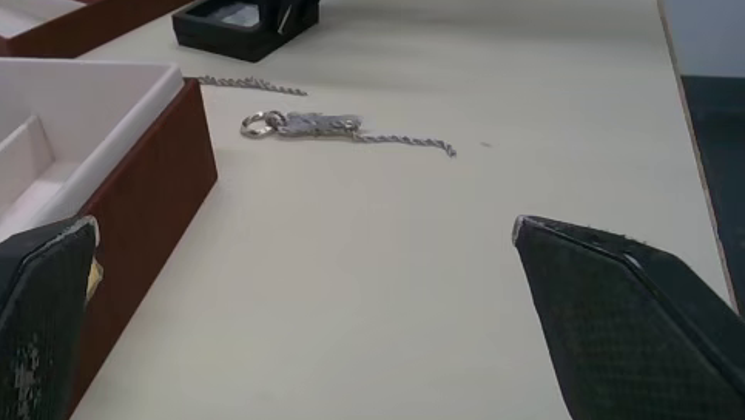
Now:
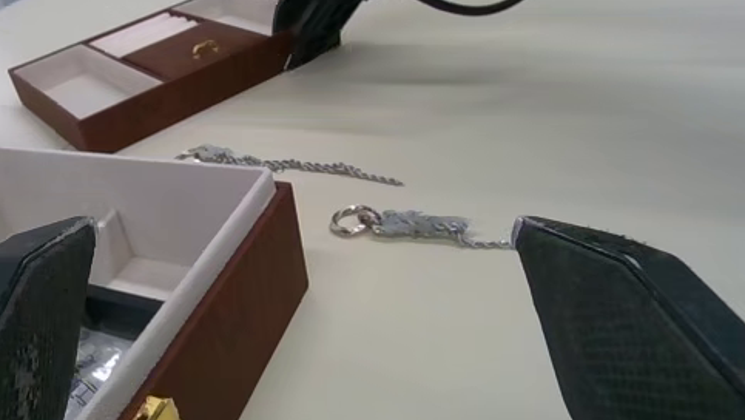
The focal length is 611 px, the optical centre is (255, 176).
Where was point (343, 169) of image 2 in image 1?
[254, 83]
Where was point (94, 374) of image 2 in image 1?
hidden
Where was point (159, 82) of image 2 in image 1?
[82, 5]
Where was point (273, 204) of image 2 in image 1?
[181, 95]
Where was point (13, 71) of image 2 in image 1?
out of view
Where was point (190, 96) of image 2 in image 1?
[109, 21]
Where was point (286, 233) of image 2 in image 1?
[194, 125]
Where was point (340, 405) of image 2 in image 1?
[243, 266]
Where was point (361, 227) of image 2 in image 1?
[268, 129]
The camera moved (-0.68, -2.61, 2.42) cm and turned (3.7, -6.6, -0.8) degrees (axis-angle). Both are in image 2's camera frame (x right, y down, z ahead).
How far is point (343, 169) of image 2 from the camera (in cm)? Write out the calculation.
In image 1: (254, 83)
Lens distortion: small
Without the rotation = (254, 83) rotated by (-3.7, 6.6, 0.8) degrees = (325, 123)
Disparity in y = 123 − 169 = -46 px
Pixels from centre = 123 − 176 = -53 px
Depth = (focal length × move down − pixels from centre × move ahead) ÷ disparity = (611 × (-2.61) − (-53) × 2.42) ÷ (-46) = (-1594.71 − (-128.26)) ÷ (-46) = -1466.45 ÷ (-46) = 31.9 cm
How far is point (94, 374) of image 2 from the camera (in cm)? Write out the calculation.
In image 1: hidden, so can't triangulate
Depth ≈ 21.5 cm
